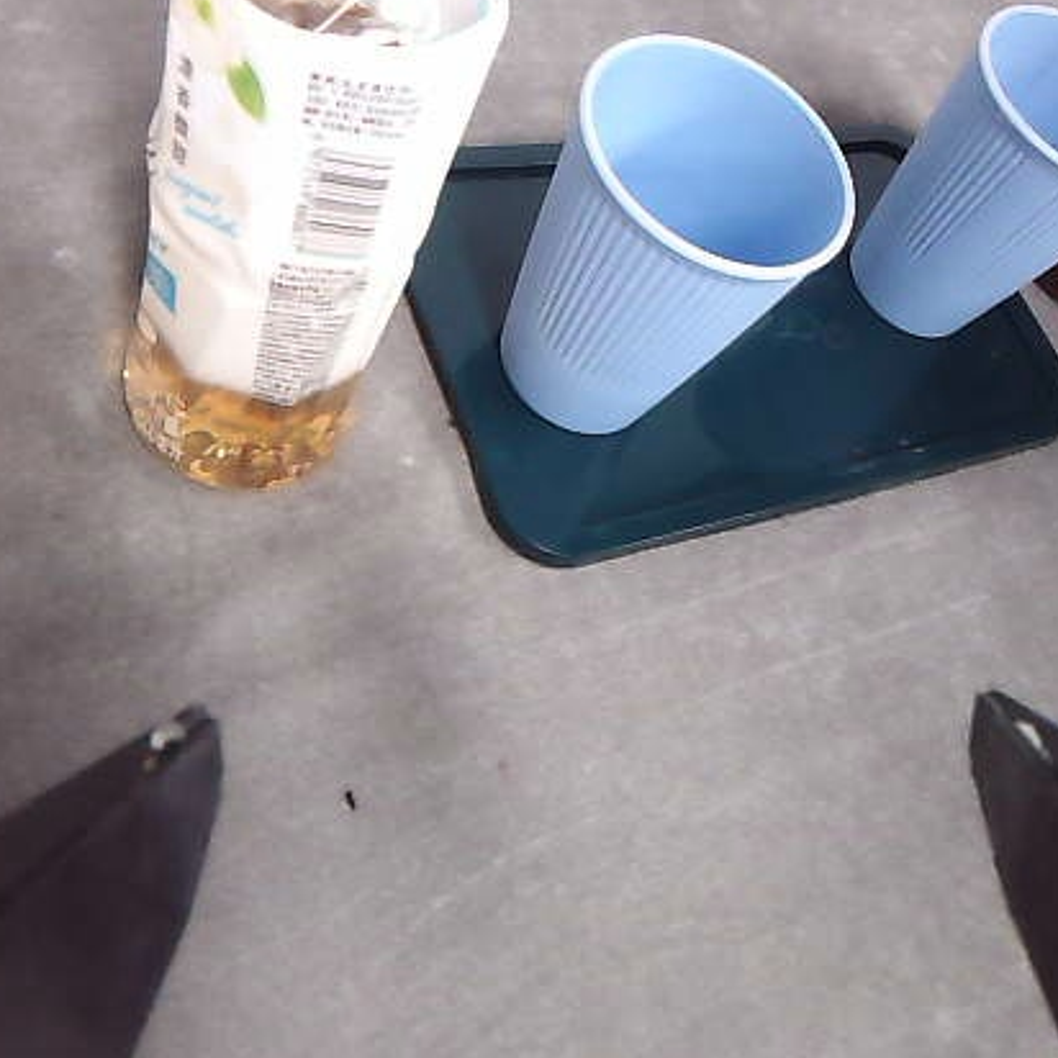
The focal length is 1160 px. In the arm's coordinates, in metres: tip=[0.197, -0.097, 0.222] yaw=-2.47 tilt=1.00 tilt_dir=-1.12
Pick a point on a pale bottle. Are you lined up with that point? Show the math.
Pale bottle: pixel (312, 145)
Going straight down, the gripper lands at: (332, 1031)
Error right in the picture ≈ -0.042 m
Error up in the picture ≈ 0.128 m
Picture right, in the arm's axes = (cos(yaw), sin(yaw)) = (cos(-2.47), sin(-2.47)) = (-0.783, -0.622)
Picture up, in the arm's axes = (-sin(yaw), cos(yaw)) = (0.622, -0.783)
Move = error right × picture right + error up × picture up = -0.042 × (-0.783, -0.622) + 0.128 × (0.622, -0.783) = (0.113, -0.074) m
New position = tip + move = (0.197, -0.097) + (0.113, -0.074) = (0.310, -0.171) m
Length of the move = √(0.113² + (-0.074)²) = 0.135 m
Lined up (within 0.02 m)? 0.135 ≥ 0.02, so no
